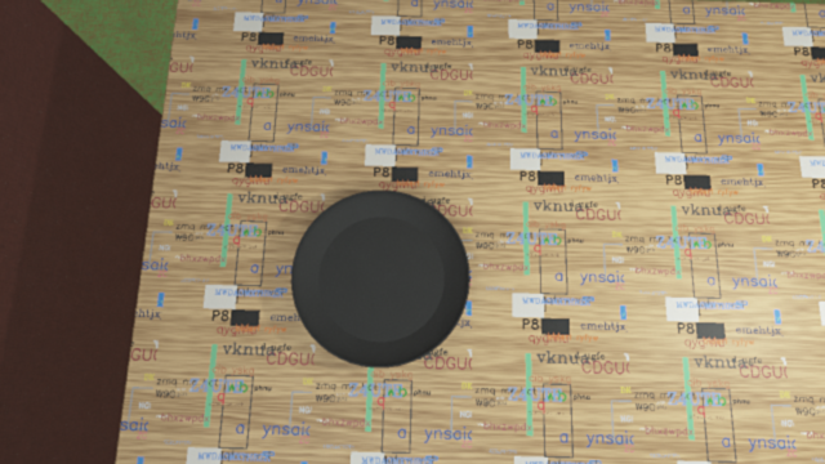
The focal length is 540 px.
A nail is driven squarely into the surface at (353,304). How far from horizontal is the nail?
90 degrees
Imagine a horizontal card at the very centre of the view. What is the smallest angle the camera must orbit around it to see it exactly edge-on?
78 degrees
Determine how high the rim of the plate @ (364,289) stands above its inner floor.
18 mm
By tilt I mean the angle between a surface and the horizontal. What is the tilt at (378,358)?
37 degrees
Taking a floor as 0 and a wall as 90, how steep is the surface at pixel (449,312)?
33 degrees
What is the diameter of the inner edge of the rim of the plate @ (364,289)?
200 mm
